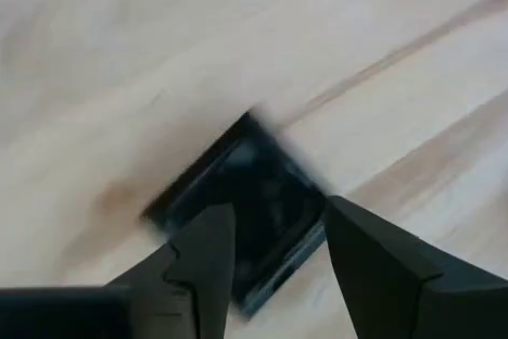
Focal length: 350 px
Q1. does the black square mini plate at 257,183 fall within 3in of gripper tips
(Y/N)
A1. Y

